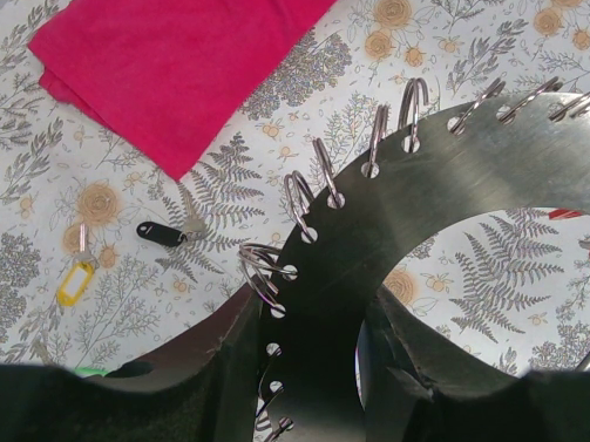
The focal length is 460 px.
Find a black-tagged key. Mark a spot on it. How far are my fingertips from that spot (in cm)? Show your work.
Where the fingertips would meet: pixel (310, 285), depth ≈ 14.9 cm
Black-tagged key: pixel (153, 232), depth ≈ 45.2 cm
Forward = object depth - fingertip depth = 45.2 - 14.9 = 30.3 cm
Right of the fingertips ≈ -16.4 cm
Down from the fingertips ≈ -1.4 cm
Straight-line distance = √(forward² + right² + down²) = √(30.3² + (-16.4)² + (-1.4)²) = 34.5 cm
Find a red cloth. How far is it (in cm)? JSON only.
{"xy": [169, 39], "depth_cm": 46.2}
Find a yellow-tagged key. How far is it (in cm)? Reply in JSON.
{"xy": [75, 283], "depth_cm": 45.9}
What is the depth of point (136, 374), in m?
0.069
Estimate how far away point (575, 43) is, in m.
0.466
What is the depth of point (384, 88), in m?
0.468
